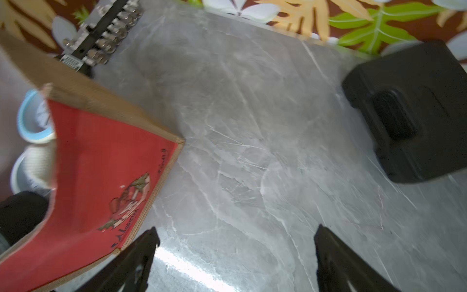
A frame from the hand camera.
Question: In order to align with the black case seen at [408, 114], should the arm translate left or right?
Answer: Right.

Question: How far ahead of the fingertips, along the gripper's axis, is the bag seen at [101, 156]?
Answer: 100 mm.

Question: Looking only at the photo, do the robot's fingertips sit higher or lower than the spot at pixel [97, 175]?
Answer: Lower.

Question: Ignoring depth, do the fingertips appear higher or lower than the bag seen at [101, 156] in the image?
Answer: Lower.

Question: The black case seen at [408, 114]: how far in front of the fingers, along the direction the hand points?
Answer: 232 mm.

